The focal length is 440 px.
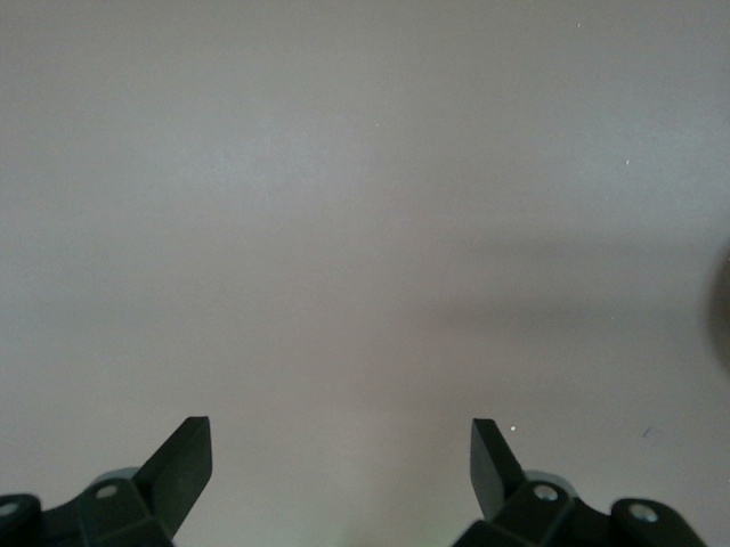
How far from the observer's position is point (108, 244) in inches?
24.91

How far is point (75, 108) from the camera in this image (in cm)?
60.1

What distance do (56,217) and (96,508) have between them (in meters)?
0.67

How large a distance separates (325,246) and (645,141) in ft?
1.42

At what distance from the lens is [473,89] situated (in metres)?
0.56

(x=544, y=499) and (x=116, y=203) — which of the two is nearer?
(x=544, y=499)

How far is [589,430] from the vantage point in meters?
0.63

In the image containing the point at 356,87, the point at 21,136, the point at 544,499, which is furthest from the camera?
the point at 21,136

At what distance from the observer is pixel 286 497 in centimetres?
68.6

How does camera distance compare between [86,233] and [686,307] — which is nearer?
[686,307]

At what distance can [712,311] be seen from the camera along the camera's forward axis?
0.59 m

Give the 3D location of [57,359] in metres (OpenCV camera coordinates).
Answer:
(-0.477, 0.124, 0.671)

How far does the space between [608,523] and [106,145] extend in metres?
0.70

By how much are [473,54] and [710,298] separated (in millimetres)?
448

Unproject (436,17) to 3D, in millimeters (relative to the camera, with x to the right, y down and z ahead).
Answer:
(84, -326, 548)

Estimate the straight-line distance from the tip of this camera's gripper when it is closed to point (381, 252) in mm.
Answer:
453

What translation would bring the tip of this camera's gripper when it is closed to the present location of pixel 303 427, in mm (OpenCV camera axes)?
(-87, 162, 498)

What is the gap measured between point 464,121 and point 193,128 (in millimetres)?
362

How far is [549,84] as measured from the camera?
0.55 metres

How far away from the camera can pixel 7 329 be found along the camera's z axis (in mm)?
668

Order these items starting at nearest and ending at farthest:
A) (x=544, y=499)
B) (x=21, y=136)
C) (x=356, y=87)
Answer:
(x=544, y=499) → (x=356, y=87) → (x=21, y=136)

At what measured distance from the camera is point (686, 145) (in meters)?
0.55

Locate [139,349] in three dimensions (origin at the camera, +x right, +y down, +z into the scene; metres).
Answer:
(-0.343, 0.106, 0.659)

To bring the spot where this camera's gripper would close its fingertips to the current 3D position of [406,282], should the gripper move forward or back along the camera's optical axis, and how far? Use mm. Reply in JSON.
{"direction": "forward", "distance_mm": 446}

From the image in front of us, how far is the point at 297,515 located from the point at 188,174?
0.54 metres

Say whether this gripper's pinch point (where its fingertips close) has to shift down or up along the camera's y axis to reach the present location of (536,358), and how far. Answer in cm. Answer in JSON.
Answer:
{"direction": "down", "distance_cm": 5.0}
